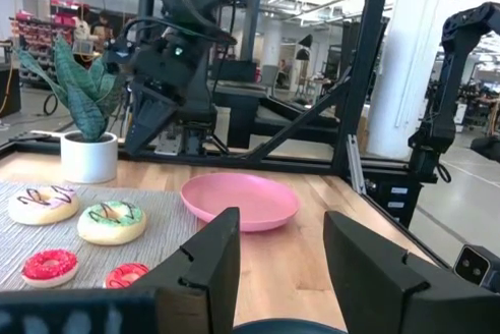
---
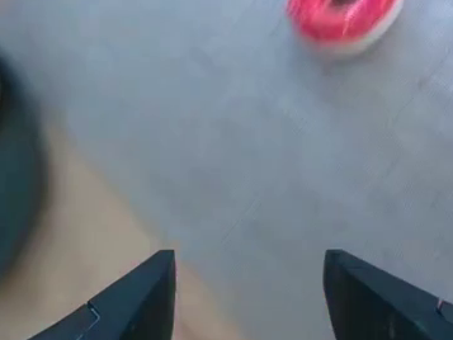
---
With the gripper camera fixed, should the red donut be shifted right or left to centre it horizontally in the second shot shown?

Left.

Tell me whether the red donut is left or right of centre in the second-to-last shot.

Left.

